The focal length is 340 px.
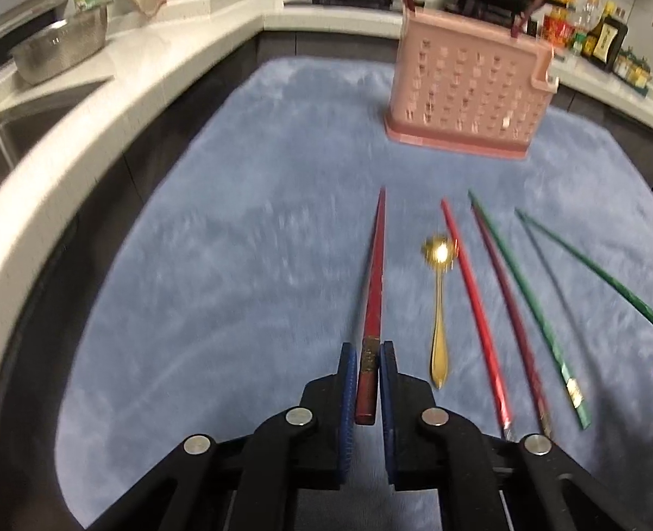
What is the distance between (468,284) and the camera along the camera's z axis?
0.240 metres

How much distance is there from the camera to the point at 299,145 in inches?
13.48

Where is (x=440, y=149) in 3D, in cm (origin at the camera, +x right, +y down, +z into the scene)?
(12.8, -13.4, 35.0)

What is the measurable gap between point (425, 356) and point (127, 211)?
370mm

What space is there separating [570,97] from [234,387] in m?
0.950

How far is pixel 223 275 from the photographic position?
0.803 ft

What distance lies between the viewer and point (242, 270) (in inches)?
9.75

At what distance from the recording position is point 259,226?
0.274m

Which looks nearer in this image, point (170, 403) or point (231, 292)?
point (170, 403)

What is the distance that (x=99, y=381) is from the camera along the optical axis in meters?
0.191

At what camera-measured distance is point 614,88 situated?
0.578 metres

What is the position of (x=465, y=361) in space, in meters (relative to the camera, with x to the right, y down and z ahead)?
(0.093, 0.066, 0.206)

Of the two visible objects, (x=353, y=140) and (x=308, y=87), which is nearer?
(x=353, y=140)

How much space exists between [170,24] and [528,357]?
0.910 metres

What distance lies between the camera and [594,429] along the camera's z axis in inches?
6.52

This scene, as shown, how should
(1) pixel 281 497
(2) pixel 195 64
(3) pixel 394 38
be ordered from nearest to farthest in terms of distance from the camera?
1. (1) pixel 281 497
2. (2) pixel 195 64
3. (3) pixel 394 38

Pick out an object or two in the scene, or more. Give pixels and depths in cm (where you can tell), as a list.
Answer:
- dark red chopstick (375,282)
- pink utensil basket (467,92): 29.4 cm
- blue mat (236,249): 26.0 cm

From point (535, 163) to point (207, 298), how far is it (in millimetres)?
400
